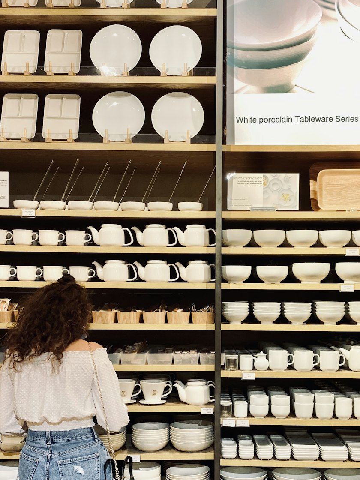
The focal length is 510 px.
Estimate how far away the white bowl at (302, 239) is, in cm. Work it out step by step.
Edge pixels: (286, 238), (318, 238)
Actual size ≈ 15.6 cm
Size in pixels = 318 - 286 = 32 px
Depth = focal length × actual size / size in pixels = 510 × 15.6 / 32 = 248.6 cm
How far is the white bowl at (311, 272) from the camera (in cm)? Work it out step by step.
Edge pixels: (292, 272), (329, 272)
Actual size ≈ 18.1 cm
Size in pixels = 329 - 292 = 37 px
Depth = focal length × actual size / size in pixels = 510 × 18.1 / 37 = 249.5 cm
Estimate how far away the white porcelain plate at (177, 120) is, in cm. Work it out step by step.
Edge pixels: (150, 117), (204, 117)
Actual size ≈ 27.3 cm
Size in pixels = 204 - 150 = 54 px
Depth = focal length × actual size / size in pixels = 510 × 27.3 / 54 = 257.8 cm
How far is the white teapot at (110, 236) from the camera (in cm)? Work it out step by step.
Edge pixels: (91, 235), (132, 235)
Actual size ≈ 20.1 cm
Size in pixels = 132 - 91 = 41 px
Depth = focal length × actual size / size in pixels = 510 × 20.1 / 41 = 250.0 cm
